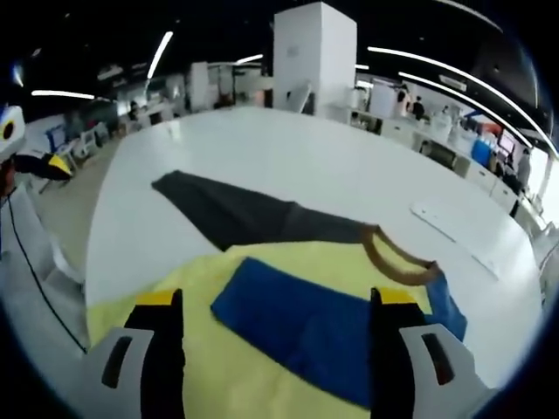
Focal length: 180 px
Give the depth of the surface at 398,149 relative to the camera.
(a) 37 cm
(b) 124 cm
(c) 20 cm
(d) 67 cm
d
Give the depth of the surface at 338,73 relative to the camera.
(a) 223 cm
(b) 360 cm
a
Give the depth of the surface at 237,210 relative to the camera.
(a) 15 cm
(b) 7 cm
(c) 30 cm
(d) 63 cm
c
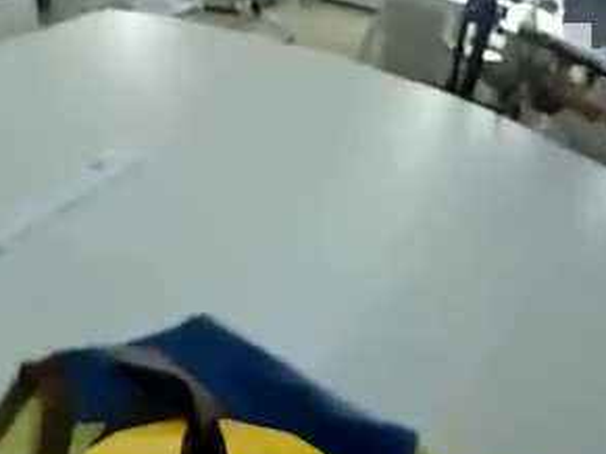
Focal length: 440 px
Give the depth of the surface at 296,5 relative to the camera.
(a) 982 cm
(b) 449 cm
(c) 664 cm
b
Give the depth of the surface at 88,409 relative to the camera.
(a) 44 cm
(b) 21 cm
b
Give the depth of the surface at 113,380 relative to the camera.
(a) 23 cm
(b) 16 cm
a
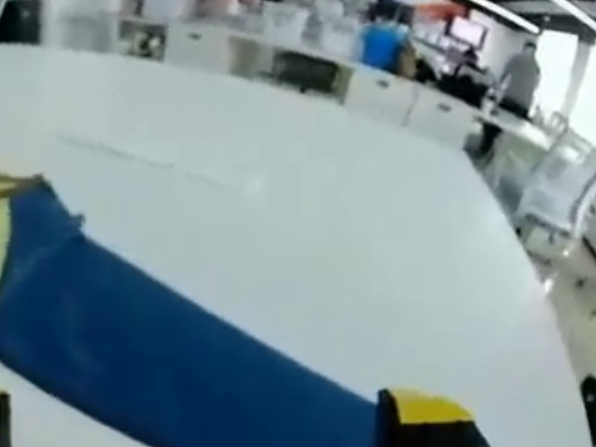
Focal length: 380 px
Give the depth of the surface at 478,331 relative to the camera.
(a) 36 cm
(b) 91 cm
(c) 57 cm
a
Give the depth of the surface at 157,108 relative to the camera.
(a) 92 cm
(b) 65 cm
b
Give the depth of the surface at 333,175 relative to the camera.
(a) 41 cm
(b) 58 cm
b
